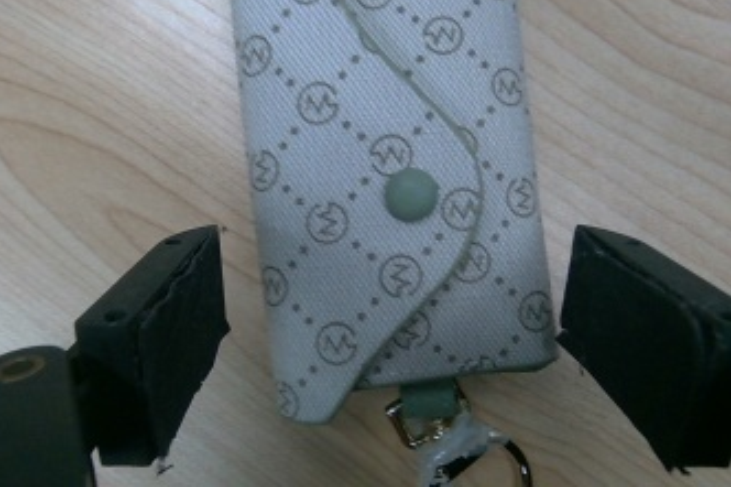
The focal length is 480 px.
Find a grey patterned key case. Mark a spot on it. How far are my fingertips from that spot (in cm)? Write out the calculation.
Where the fingertips would meet: at (391, 250), depth ≈ 11.2 cm
Grey patterned key case: at (388, 184), depth ≈ 9.5 cm
Ahead = object depth − fingertip depth = 9.5 − 11.2 = -1.7 cm
Right of the fingertips ≈ -0.2 cm
Down from the fingertips ≈ -1.4 cm
Distance = √(ahead² + right² + down²) = √((-1.7)² + (-0.2)² + (-1.4)²) = 2.2 cm
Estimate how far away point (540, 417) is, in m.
0.119
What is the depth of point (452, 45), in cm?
10.2
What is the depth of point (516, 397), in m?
0.119
